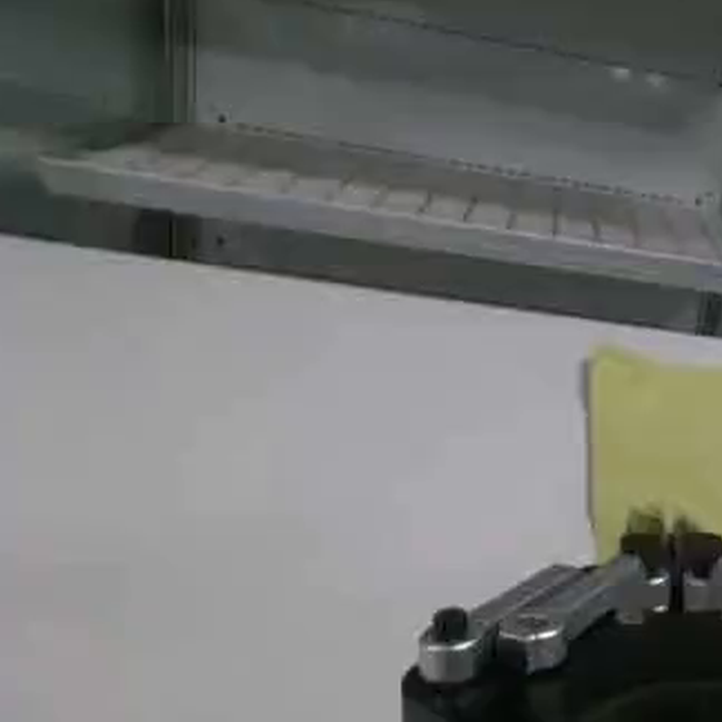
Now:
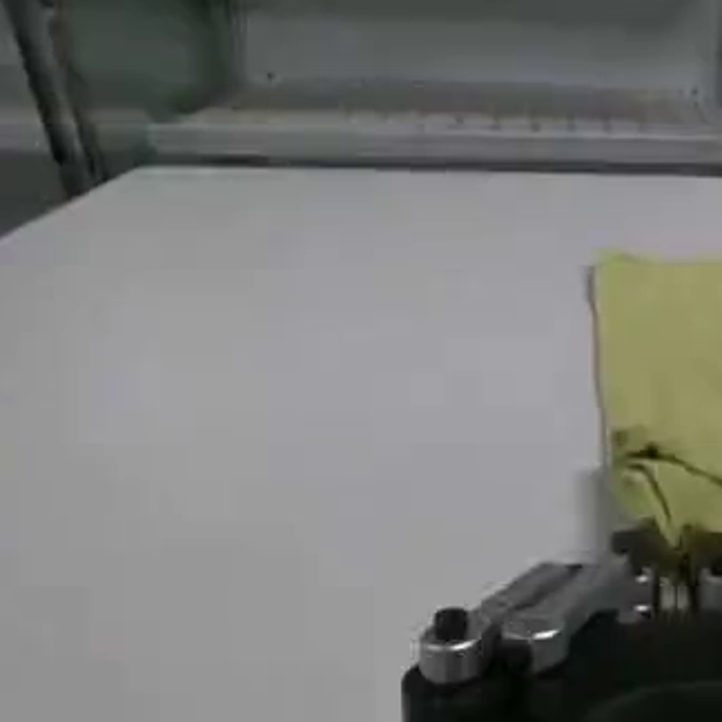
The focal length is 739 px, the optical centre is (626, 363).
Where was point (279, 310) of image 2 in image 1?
out of view
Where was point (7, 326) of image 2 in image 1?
out of view
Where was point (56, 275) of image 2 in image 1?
out of view
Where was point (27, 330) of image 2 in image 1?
out of view
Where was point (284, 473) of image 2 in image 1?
out of view
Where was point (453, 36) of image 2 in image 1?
[438, 107]
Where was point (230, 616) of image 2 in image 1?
out of view
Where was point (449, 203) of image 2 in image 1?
[360, 342]
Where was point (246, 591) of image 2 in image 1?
out of view
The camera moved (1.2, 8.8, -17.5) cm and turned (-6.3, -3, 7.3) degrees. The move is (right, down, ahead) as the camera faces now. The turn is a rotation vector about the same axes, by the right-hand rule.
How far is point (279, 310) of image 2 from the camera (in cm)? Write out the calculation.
Same point in image 1: out of view, so can't triangulate
Depth by eye ≈ 40.9 cm
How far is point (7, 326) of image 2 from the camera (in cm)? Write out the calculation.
Same point in image 1: out of view, so can't triangulate
Depth by eye ≈ 38.0 cm
